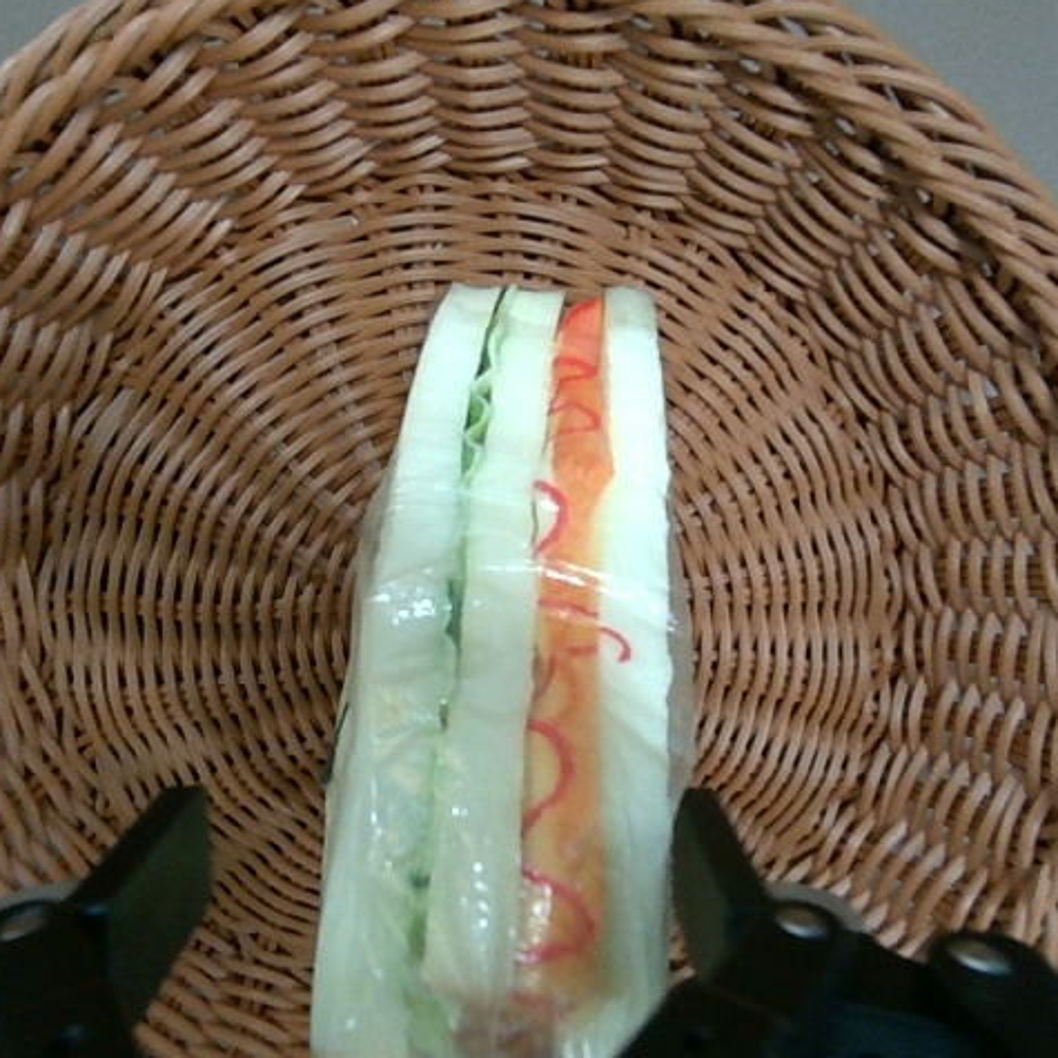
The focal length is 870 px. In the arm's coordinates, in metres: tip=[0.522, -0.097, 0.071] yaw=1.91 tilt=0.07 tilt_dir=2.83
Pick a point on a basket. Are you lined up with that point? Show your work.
Basket: at (108, 346)
Going straight down, the gripper lands at: (447, 811)
Offset right in the image ≈ -0.081 m
Offset up in the image ≈ 0.093 m
Image right, in the arm's axes = (cos(yaw), sin(yaw)) = (cos(1.91), sin(1.91)) = (-0.333, 0.943)
Image up, in the arm's axes = (-sin(yaw), cos(yaw)) = (-0.943, -0.333)
Move = offset right × image right + offset up × image up = -0.081 × (-0.333, 0.943) + 0.093 × (-0.943, -0.333) = (-0.061, -0.107) m
Goal = tip + move = (0.522, -0.097) + (-0.061, -0.107) = (0.461, -0.204) m
Length of the move = √((-0.061)² + (-0.107)²) = 0.123 m
Lined up (within 0.02 m)? 0.123 ≥ 0.02, so no
